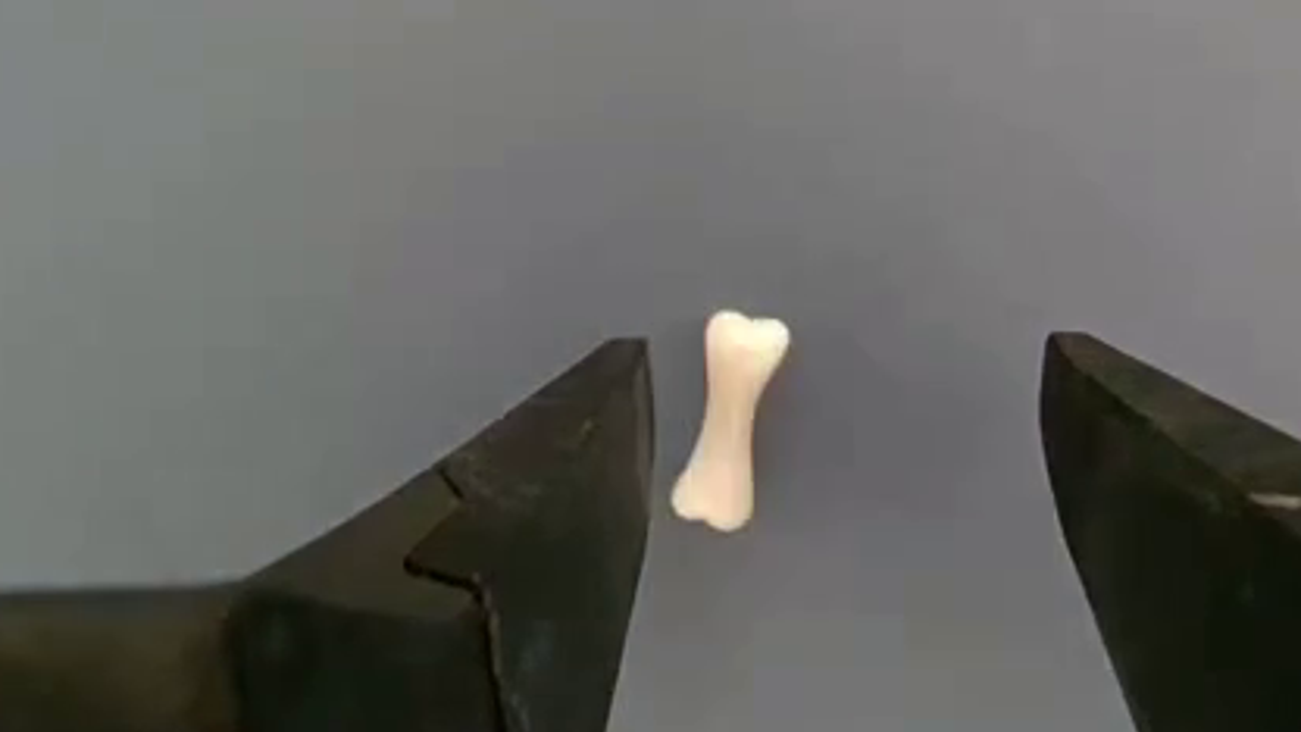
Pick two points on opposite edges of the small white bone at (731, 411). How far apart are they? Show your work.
True size: about 2.5 cm
Edges: (708, 525), (751, 317)
Apparent size = sqrt((751 - 708)^2 + (525 - 317)^2) = 212 px
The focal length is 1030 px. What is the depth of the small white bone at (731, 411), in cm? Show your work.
Distance from the camera = focal length * true size / apparent size = 1030 * 2.5 / 212 = 12.1 cm
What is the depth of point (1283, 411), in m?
0.13
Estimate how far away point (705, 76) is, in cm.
11.9
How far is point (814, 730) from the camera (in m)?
0.13
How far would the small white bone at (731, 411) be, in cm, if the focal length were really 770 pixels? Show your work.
Distance from the camera = focal length * true size / apparent size = 770 * 2.5 / 212 = 9.1 cm
